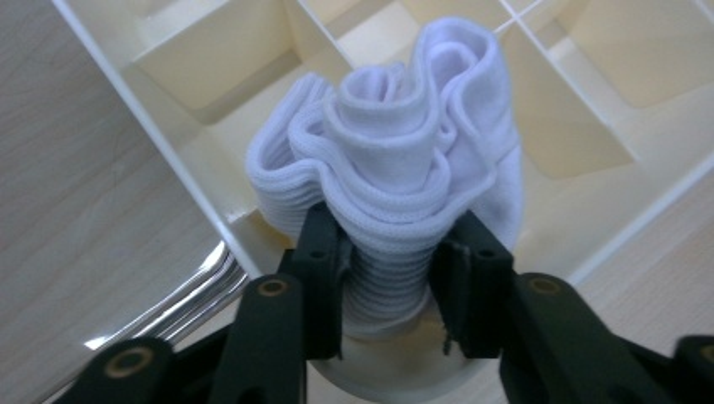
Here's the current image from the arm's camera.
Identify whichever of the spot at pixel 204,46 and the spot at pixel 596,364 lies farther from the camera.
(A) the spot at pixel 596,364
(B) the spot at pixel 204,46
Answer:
(B)
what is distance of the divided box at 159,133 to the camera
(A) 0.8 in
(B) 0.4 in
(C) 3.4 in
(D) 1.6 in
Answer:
(C)
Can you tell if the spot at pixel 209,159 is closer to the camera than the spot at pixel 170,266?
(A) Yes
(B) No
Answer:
(A)
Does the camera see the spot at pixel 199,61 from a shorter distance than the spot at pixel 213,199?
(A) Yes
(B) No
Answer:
(B)
